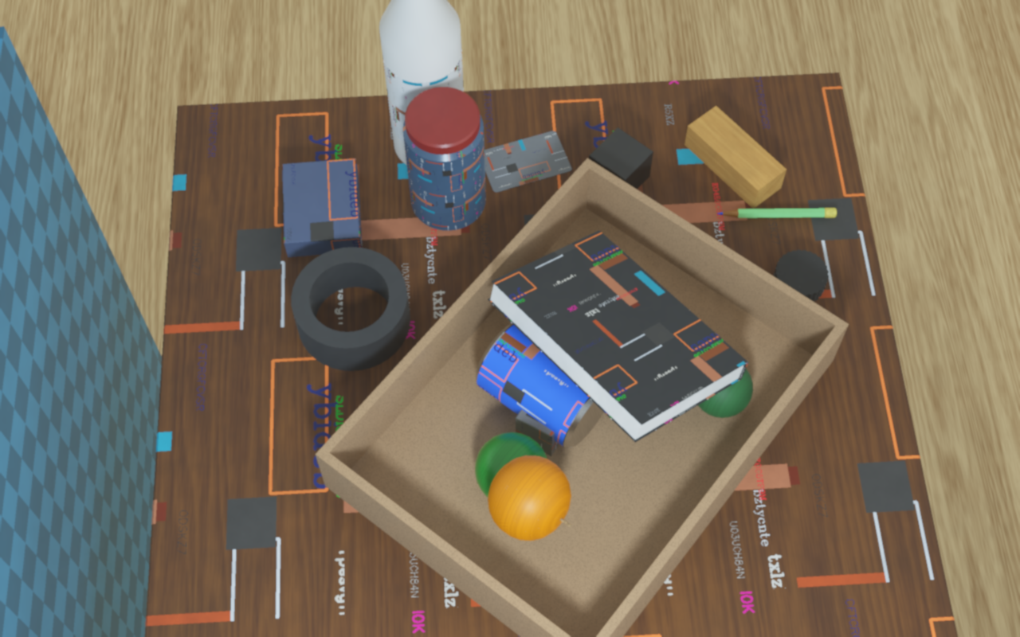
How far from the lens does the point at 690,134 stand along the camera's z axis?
149.4 cm

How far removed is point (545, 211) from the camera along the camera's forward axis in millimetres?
1391

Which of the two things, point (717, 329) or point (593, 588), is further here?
point (717, 329)

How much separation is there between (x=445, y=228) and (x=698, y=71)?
1195mm

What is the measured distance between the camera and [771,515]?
1.322m

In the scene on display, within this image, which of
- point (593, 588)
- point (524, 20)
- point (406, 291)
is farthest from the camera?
point (524, 20)

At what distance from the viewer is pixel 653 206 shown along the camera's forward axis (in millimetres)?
1393

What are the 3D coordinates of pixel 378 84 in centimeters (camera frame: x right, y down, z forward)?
(-22.9, -40.8, 252.1)

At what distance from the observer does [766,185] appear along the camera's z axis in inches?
57.41

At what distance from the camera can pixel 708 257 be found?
1.390m

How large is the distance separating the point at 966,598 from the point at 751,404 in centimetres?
88.8

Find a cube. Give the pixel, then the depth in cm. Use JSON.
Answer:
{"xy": [624, 158], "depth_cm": 145.5}

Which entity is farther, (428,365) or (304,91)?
(304,91)

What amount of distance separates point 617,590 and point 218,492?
1.237 ft

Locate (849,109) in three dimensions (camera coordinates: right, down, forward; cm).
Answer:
(58.6, -36.1, 249.3)

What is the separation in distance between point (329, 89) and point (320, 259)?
117.8 cm

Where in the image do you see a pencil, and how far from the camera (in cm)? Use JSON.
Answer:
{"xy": [781, 212], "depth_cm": 146.6}

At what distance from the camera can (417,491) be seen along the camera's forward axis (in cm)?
133.1

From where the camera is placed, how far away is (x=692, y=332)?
1.315 metres
